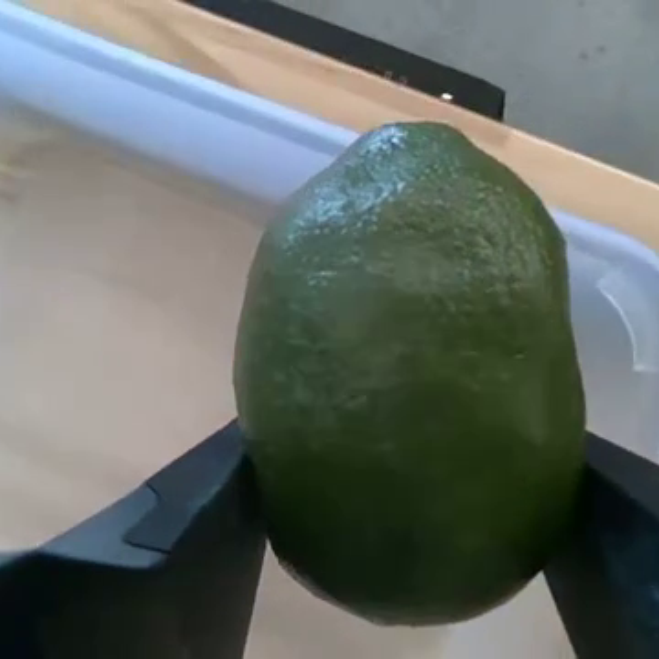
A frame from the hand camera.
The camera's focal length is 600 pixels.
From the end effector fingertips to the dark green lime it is 39 mm.
